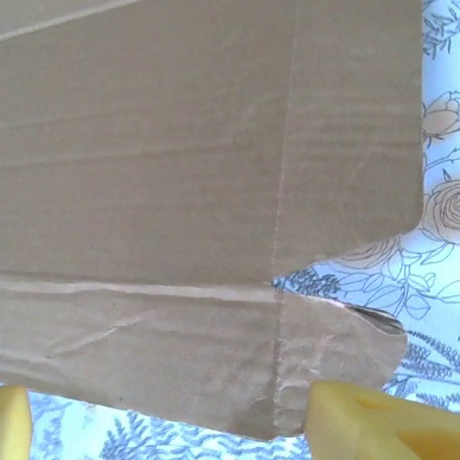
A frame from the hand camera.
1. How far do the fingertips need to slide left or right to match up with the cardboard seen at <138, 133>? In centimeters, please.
left 1.2 centimetres
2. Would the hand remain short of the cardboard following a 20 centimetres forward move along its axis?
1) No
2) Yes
1
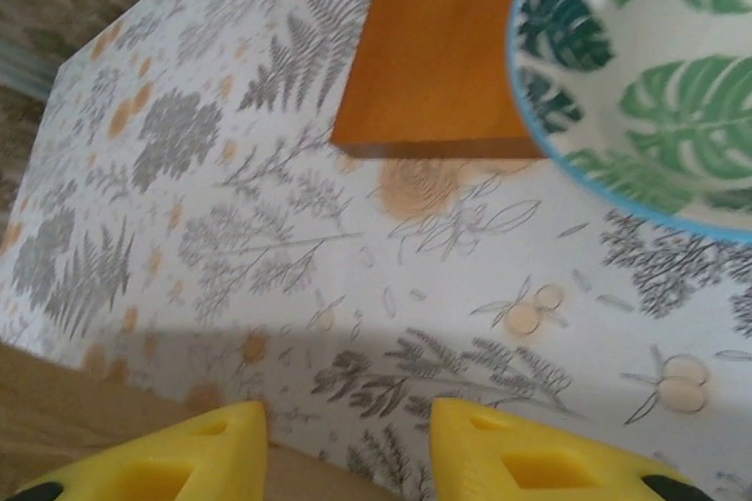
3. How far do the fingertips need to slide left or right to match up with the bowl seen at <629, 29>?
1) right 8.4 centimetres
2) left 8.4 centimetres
1
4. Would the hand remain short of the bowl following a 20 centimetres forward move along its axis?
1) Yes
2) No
2
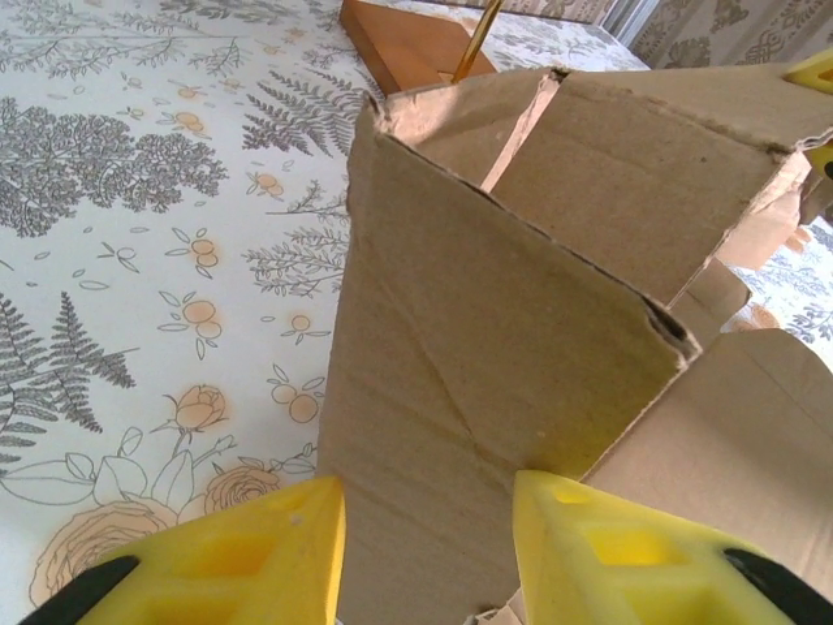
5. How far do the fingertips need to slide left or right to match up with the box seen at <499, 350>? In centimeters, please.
right 1.1 centimetres
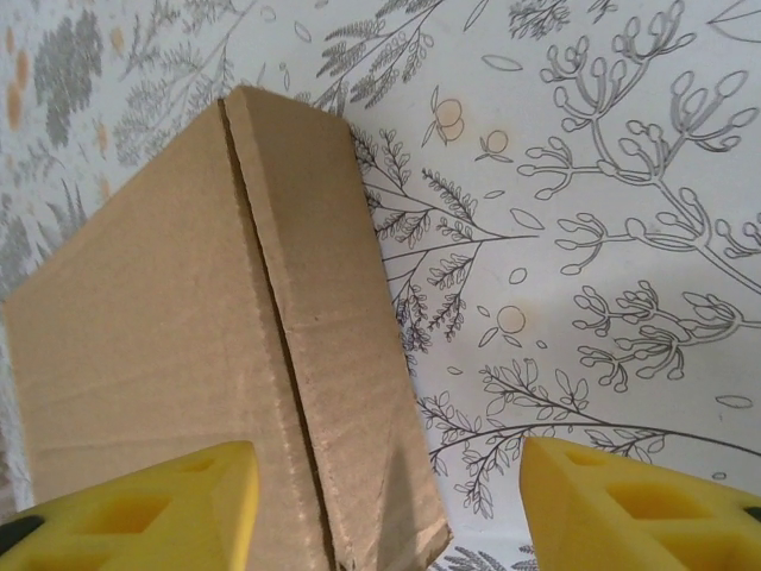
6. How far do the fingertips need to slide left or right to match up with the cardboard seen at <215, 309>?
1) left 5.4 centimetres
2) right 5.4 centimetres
1
